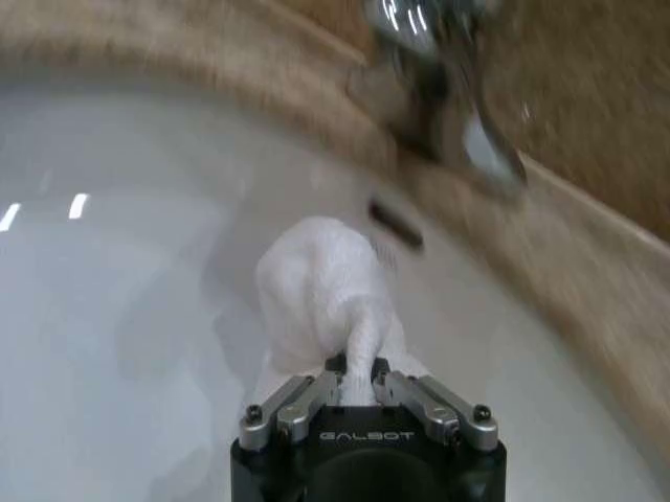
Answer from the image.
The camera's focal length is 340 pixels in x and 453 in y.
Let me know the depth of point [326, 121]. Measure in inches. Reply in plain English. In camera coordinates, point [326, 121] has a depth of 10.1 inches.
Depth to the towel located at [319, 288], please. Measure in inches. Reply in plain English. From the lens, the towel located at [319, 288] is about 7.7 inches away.
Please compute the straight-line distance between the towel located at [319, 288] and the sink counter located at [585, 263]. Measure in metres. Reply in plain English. The towel located at [319, 288] and the sink counter located at [585, 263] are 0.179 metres apart.
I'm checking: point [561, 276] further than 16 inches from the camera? No.
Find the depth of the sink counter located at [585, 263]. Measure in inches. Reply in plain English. Along the camera's viewing axis, the sink counter located at [585, 263] is 8.9 inches out.
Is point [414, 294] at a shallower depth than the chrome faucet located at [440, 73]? No.
